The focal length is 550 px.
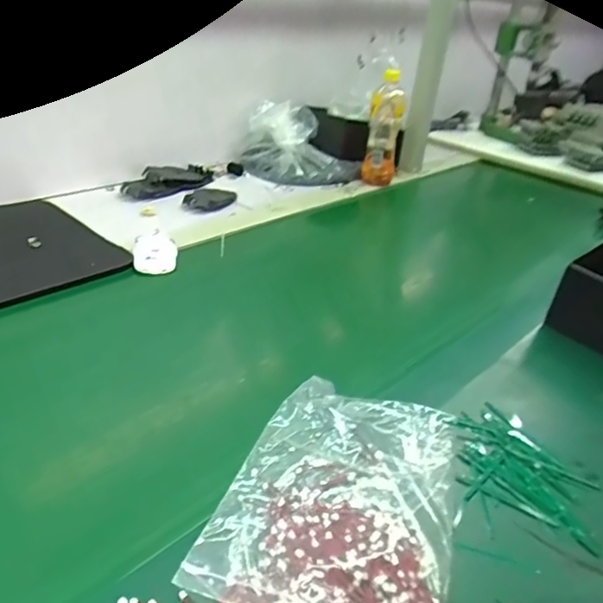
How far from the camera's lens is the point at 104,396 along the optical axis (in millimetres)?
671

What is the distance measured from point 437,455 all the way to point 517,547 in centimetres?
9.6

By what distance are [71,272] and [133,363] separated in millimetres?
147

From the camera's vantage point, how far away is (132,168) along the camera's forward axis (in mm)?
1001

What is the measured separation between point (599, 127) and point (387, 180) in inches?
31.02

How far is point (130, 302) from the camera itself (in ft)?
2.306

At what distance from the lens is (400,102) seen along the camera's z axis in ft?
3.596

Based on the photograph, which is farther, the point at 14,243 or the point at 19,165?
the point at 19,165

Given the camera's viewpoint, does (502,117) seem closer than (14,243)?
No

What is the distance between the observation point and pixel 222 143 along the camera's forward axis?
1.125 m

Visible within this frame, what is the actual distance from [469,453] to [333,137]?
901mm

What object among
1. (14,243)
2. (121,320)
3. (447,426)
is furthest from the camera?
(14,243)

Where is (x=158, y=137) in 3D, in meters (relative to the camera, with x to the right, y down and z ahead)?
(-0.267, -0.306, 1.022)

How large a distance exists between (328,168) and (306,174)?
0.063 metres

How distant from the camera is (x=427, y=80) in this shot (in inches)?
43.67

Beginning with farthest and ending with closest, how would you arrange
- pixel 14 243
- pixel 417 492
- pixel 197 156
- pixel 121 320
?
pixel 197 156
pixel 14 243
pixel 121 320
pixel 417 492

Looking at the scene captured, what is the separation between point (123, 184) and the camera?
97.4 cm

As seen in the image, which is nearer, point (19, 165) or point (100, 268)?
point (100, 268)

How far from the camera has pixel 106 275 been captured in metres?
0.719

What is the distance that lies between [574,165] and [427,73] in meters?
0.497

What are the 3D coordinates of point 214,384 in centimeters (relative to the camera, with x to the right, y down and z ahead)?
(-10.9, 10.3, 68.6)

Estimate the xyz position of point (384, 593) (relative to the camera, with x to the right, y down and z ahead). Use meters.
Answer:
(0.054, 0.192, 0.360)

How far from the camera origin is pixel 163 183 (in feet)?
3.388
